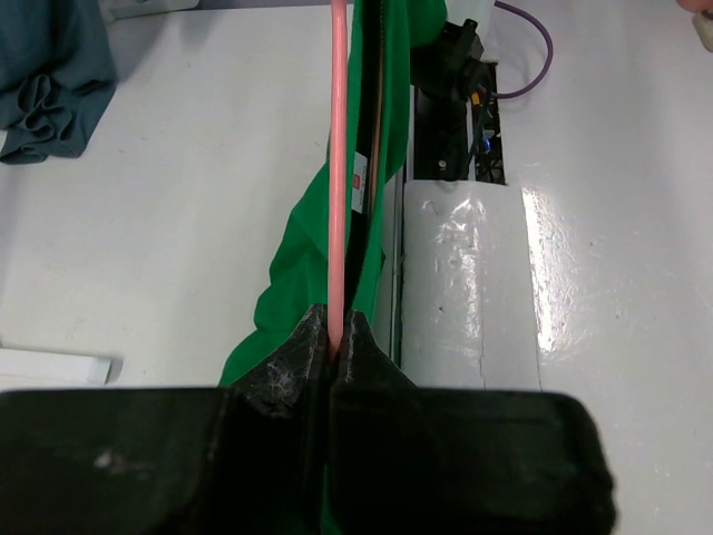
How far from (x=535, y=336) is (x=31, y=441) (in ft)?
1.65

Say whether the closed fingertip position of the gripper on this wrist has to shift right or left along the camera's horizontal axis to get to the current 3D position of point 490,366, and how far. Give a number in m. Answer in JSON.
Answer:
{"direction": "right", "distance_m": 0.150}

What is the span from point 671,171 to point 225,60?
2.129 ft

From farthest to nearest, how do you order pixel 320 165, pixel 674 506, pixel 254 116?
pixel 254 116 → pixel 320 165 → pixel 674 506

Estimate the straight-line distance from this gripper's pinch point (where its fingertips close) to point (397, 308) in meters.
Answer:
0.36

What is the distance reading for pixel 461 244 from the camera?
1.721ft

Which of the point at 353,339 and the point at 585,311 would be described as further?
the point at 585,311

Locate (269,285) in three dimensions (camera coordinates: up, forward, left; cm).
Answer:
(-1.6, 48.4, 9.7)

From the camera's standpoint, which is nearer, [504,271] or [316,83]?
[504,271]

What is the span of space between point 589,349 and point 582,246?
0.12 metres

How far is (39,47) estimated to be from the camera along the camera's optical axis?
0.61m

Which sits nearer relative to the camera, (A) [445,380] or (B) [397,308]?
(A) [445,380]

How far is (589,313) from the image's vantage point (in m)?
0.48

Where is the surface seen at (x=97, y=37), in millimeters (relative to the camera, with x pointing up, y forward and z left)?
(332, 614, 367)

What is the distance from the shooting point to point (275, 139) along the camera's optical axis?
2.012ft

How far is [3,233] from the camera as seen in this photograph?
0.59 meters

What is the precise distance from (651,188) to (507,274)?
0.22m

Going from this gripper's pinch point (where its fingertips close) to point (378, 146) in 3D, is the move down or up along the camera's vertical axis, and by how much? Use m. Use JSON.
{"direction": "up", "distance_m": 0.065}

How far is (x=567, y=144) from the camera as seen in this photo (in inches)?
22.44

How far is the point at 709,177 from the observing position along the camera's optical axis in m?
0.54

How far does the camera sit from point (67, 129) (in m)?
0.64

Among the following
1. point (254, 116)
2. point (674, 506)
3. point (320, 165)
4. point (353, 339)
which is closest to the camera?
point (353, 339)

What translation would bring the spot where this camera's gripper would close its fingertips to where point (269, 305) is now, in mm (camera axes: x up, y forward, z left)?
(-20, 315, 87)

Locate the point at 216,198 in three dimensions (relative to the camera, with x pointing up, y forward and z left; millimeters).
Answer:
(97, 584, 187)

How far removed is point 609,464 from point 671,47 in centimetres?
57.9

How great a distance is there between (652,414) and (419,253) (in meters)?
0.29

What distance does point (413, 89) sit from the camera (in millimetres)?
595
